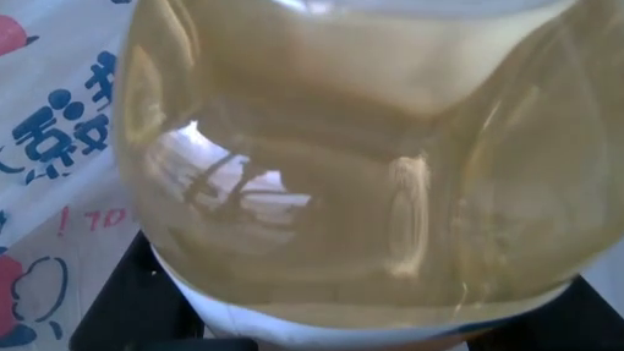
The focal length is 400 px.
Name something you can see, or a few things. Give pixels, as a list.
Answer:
- bottle (384, 131)

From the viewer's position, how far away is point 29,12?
5.73 inches

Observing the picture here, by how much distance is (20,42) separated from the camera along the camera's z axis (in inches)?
5.70

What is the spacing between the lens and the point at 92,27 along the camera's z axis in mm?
156

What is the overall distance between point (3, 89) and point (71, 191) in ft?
0.153

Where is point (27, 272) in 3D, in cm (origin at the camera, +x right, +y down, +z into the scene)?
(-11.4, 3.9, 15.0)

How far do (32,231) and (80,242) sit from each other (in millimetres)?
18

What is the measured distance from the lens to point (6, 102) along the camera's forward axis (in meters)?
0.144

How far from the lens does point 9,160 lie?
0.143 meters

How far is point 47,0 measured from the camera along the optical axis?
0.148 meters

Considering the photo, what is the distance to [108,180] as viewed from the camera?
0.539 ft

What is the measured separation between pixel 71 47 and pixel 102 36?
0.013 metres

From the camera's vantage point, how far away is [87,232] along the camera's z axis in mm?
162

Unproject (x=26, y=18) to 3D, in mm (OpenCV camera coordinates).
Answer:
(-112, -62, 145)

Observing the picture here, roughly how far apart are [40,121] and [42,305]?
72 mm
